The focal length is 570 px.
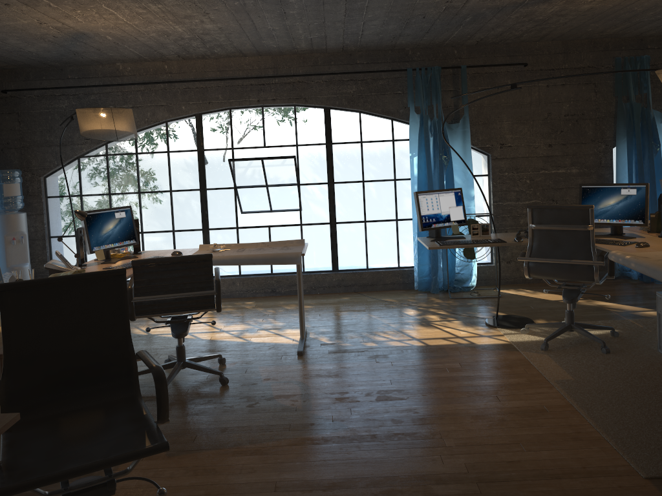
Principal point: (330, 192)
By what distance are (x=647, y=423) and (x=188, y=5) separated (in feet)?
12.2

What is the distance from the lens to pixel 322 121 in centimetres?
1983

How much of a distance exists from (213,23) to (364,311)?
9.25 feet

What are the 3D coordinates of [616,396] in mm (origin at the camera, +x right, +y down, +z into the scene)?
(1583, 1134, 3166)

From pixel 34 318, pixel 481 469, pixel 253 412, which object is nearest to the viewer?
pixel 34 318

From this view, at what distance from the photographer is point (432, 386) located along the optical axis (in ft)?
11.3

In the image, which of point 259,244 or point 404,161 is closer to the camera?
point 259,244

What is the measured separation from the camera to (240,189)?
778 inches

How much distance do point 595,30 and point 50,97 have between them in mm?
5502

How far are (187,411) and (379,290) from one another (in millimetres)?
3076

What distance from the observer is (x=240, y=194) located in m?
19.8

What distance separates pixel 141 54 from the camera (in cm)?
552

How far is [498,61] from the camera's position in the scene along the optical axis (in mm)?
5895

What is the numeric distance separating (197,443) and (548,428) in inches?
69.6

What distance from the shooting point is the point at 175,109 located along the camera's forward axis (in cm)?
594

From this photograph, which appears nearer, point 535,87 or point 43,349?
point 43,349

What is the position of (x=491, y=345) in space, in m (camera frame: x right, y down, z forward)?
(1.16, 1.11, 4.13)

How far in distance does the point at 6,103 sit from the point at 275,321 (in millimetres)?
3670

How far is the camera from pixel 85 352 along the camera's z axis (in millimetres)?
2190

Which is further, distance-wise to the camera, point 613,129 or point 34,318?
point 613,129

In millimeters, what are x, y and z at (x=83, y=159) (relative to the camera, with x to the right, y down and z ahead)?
(-12247, -1657, 28260)

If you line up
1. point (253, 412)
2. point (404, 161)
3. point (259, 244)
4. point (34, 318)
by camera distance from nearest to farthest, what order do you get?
point (34, 318) < point (253, 412) < point (259, 244) < point (404, 161)

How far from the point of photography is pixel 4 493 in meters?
1.66
